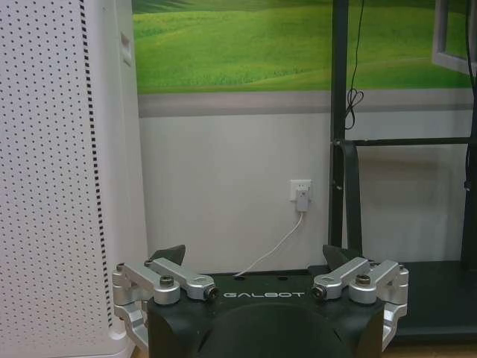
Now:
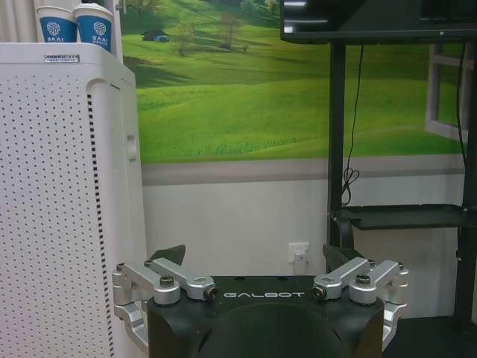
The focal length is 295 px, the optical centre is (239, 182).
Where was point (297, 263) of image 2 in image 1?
[298, 201]
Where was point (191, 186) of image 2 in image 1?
[190, 118]
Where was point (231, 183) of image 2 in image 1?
[230, 115]
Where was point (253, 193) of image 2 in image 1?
[253, 126]
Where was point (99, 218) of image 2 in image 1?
[89, 99]
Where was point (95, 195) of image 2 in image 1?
[85, 72]
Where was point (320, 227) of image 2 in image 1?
[322, 164]
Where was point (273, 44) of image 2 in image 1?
out of view
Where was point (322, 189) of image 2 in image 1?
[324, 123]
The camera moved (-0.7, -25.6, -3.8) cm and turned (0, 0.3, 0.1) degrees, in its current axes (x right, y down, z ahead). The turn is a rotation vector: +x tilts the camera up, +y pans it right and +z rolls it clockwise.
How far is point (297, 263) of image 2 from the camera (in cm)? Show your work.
Same point in image 1: (298, 201)
Lens distortion: small
With the camera's turn undone = (298, 201) rotated by (0, -0.3, -0.1) degrees = (296, 201)
Parallax in y = 201 - 263 = -62 px
Pixels from centre = 201 - 182 = 19 px
Depth = (focal length * move down - pixels from centre * move ahead) / parallax = (295 * (-25.6) - 19 * (-3.8)) / (-62) = (-7552 - (-72.2)) / (-62) = -7479.8 / (-62) = 120.6 cm
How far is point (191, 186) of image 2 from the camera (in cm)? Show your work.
Same point in image 1: (190, 118)
Lens distortion: small
With the camera's turn undone = (190, 118) rotated by (0, -0.3, -0.1) degrees = (188, 118)
Parallax in y = 118 - 186 = -68 px
Pixels from centre = 118 - 182 = -64 px
Depth = (focal length * move down - pixels from centre * move ahead) / parallax = (295 * (-25.6) - (-64) * (-3.8)) / (-68) = (-7552 - 243.2) / (-68) = -7795.2 / (-68) = 114.6 cm
